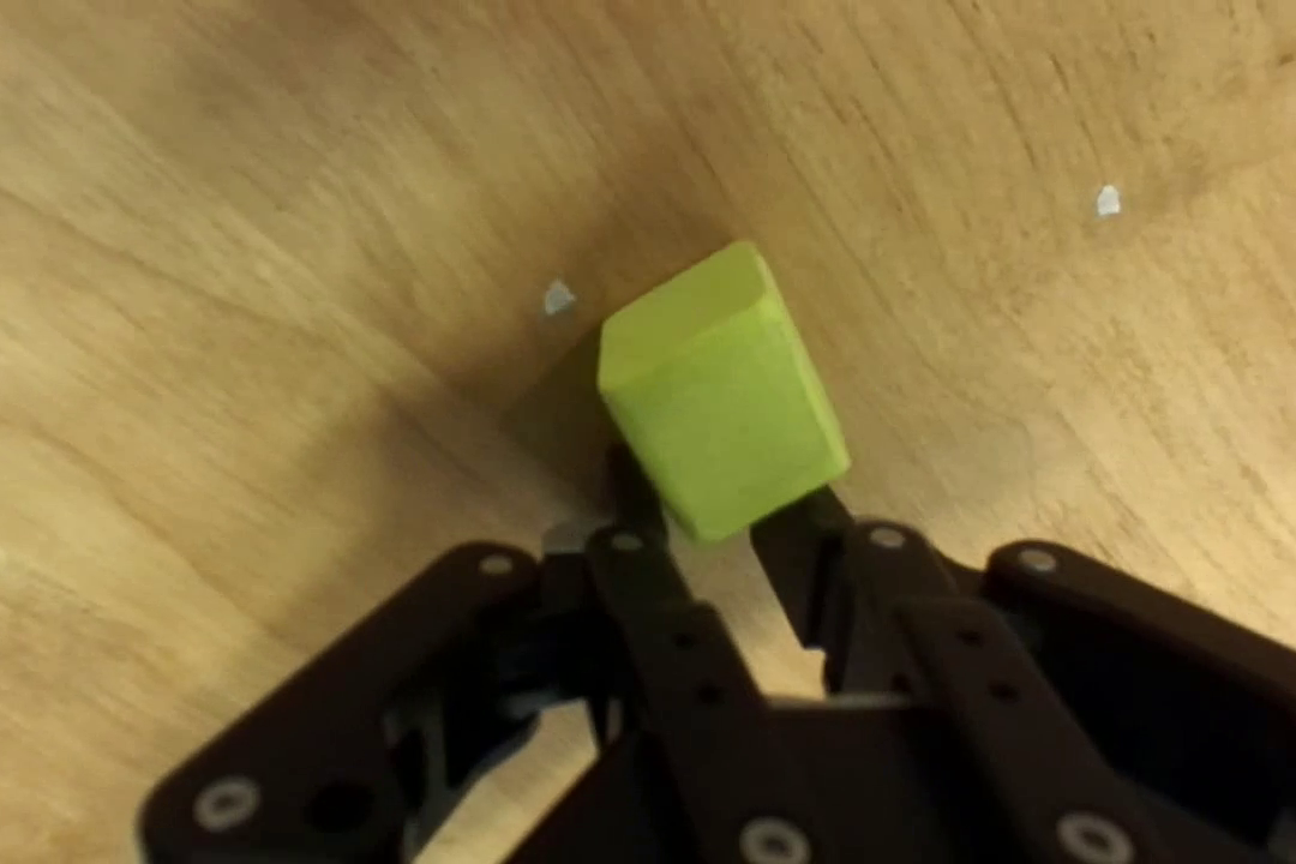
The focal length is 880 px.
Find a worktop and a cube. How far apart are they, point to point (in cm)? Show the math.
Worktop: pixel (89, 299), depth ≈ 14.6 cm
Cube: pixel (725, 401), depth ≈ 13.1 cm
Gap in the image plane ≈ 10.4 cm
Depth gap = 14.6 - 13.1 = 1.5 cm
Straight-line distance = √(gap in the image plane² + depth gap²) = √(10.4² + 1.5²) = 10.5 cm
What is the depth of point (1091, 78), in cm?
14.9
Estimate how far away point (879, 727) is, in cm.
9.3
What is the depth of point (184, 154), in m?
0.138
